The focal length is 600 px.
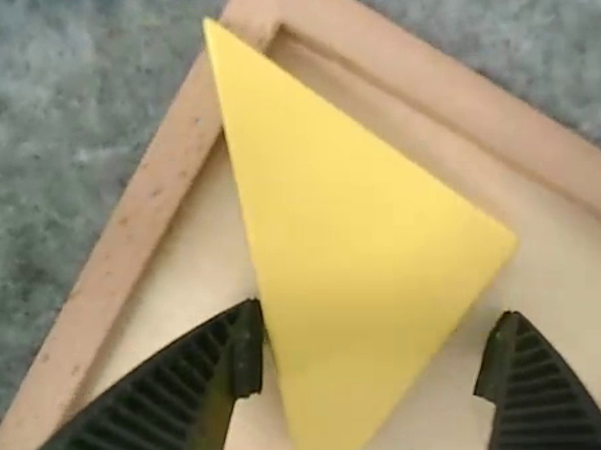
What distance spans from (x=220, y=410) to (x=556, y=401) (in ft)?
0.18

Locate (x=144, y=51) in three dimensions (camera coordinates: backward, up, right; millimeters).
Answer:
(-115, 33, -30)

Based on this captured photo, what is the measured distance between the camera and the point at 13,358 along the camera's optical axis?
126 mm

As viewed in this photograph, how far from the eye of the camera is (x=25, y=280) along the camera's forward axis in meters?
0.12

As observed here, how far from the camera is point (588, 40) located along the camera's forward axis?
0.385 feet

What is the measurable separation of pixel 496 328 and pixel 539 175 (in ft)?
0.10

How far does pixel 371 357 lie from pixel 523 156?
0.160 ft

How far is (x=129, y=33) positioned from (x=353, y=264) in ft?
0.20

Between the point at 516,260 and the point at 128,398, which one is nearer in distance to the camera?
the point at 128,398

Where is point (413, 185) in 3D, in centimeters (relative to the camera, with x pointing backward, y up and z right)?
(-11.3, 0.7, 2.1)

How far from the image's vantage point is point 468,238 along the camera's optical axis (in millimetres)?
115

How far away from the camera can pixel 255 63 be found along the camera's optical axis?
0.11 metres

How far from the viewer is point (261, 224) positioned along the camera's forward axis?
11.4 centimetres

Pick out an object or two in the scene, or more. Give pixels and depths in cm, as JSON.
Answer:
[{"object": "yellow triangle", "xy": [353, 252], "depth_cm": 11.5}]

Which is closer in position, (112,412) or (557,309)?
(112,412)

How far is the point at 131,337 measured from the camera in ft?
0.41

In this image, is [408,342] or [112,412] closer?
[112,412]

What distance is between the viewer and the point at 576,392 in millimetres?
98
